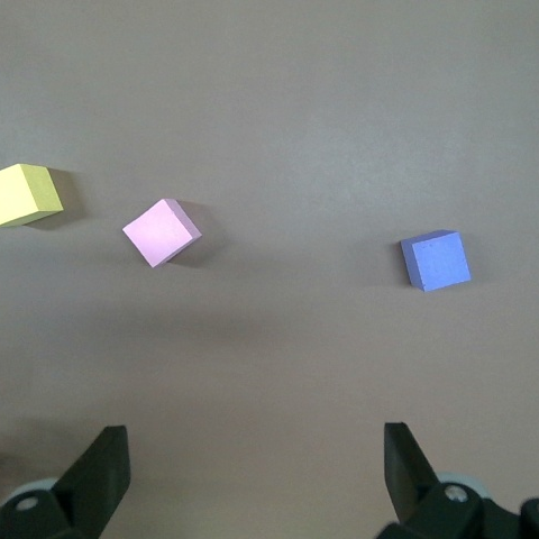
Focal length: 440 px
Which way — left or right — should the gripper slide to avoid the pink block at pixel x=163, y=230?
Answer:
Right.
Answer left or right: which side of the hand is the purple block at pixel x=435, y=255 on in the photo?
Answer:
Right.
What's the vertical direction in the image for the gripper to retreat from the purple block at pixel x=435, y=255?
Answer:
Down.
